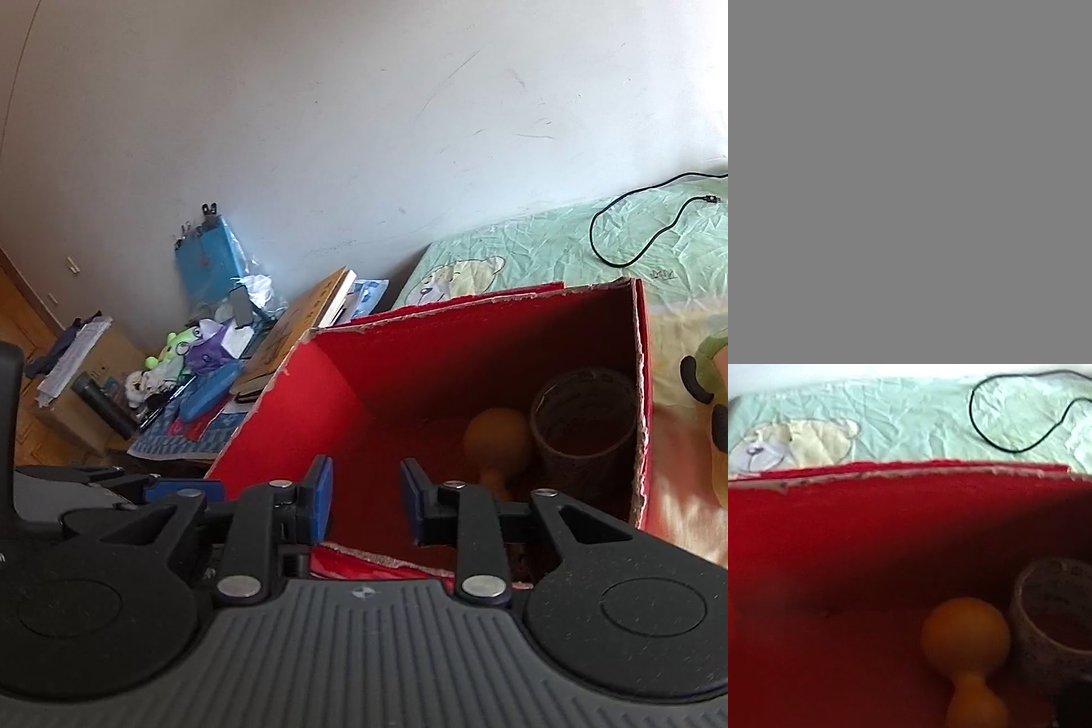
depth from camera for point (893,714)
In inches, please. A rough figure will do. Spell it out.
Twelve inches.
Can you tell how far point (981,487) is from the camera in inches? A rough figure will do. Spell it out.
Twelve inches.
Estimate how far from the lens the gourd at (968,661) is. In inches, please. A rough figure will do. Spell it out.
Eleven inches.
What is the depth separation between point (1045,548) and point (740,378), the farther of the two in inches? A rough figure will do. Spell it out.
Thirteen inches.
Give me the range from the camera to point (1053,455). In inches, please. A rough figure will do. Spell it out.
Twenty-one inches.
